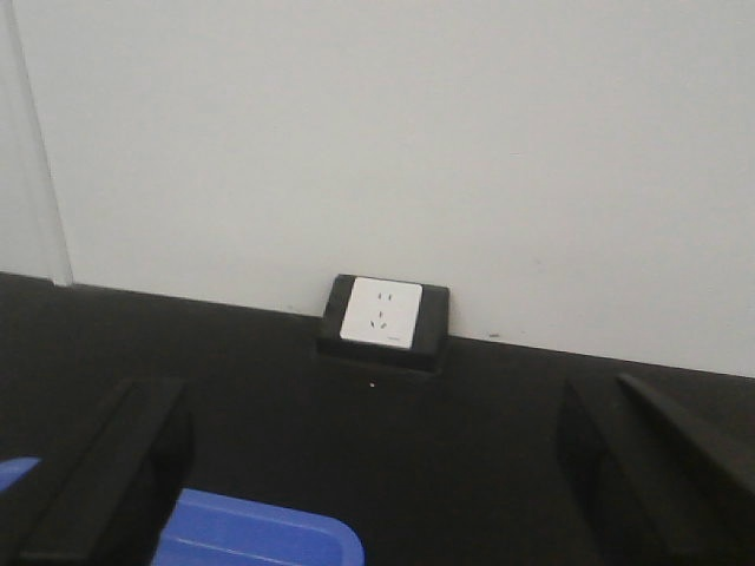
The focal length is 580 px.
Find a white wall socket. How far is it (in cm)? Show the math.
Position in the image: (383, 307)
Edge pixels: (347, 306), (417, 317)
Span in pixels = √((417 - 347)² + (317 - 306)²) = 71 px
Physical span ≈ 8.7 cm
Depth = focal length × physical span / span in pixels = 580 × 8.7 / 71 = 71.1 cm
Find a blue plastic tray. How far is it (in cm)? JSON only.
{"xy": [214, 530], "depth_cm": 44.8}
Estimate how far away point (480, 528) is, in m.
0.47
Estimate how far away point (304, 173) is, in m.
0.72
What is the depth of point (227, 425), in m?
0.58
